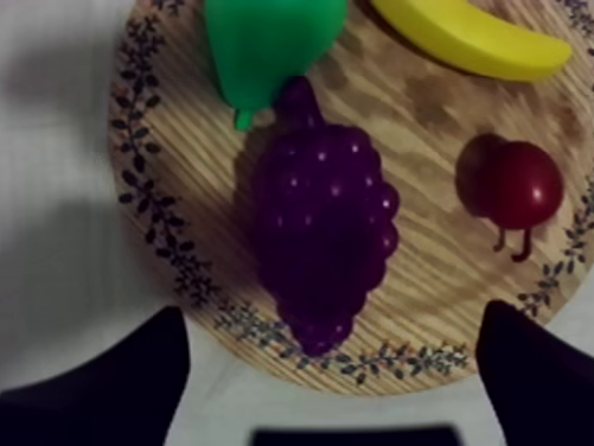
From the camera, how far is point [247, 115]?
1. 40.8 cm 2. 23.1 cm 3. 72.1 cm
2
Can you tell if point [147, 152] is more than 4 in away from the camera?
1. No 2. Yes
2
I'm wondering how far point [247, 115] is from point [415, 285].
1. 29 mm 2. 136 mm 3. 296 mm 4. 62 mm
2
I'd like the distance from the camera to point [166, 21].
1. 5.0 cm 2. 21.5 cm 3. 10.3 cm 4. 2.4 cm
2
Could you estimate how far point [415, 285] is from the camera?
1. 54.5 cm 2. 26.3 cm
2
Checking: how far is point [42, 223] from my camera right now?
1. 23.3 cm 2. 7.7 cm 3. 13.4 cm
1
